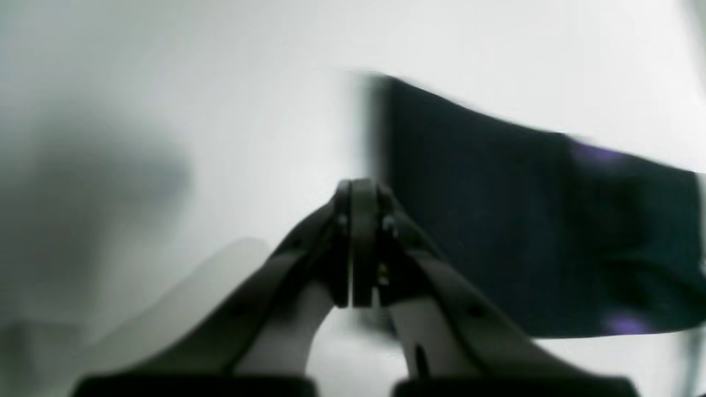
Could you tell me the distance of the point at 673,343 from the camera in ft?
0.96

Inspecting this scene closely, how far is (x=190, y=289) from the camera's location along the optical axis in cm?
16.0

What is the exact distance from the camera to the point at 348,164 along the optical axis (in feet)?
0.66

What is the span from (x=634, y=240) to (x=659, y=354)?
111 millimetres

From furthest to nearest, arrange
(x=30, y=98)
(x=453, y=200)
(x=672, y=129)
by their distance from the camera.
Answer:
(x=672, y=129) > (x=453, y=200) > (x=30, y=98)

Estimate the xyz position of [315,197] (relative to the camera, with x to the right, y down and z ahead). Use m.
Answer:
(-0.028, -0.003, 0.192)

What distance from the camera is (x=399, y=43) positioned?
0.23 m

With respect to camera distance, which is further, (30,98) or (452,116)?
(452,116)

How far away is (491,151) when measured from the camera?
247 mm

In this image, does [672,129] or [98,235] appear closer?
[98,235]

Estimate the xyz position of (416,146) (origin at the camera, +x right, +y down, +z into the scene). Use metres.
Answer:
(0.042, -0.041, 0.223)

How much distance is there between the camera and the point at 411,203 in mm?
215

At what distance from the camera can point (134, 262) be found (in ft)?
0.50

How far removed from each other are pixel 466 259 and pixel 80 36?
0.27 m

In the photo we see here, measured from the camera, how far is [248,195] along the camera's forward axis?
0.581ft

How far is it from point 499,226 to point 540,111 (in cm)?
12.3

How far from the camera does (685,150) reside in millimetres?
355

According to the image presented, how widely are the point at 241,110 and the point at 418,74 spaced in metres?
0.14

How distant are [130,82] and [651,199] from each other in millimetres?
464

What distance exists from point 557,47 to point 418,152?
8.27 inches

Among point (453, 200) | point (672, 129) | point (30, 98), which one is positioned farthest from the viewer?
point (672, 129)

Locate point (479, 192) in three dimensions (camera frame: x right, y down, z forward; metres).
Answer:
(0.095, -0.007, 0.237)

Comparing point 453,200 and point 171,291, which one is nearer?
point 171,291
